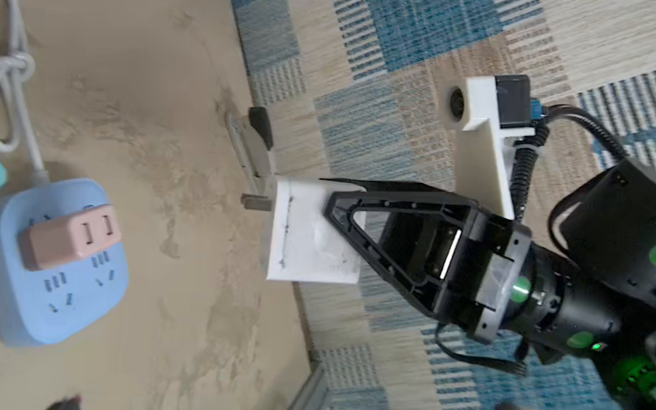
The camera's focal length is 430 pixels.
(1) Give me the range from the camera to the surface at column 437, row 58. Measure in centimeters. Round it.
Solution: 72
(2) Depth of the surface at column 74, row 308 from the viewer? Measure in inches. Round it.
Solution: 12
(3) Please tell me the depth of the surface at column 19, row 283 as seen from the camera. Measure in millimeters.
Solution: 262
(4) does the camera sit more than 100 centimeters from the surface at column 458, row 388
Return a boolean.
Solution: False
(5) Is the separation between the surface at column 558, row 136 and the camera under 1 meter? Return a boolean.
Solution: True
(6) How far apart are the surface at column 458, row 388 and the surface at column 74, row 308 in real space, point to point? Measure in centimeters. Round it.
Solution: 64
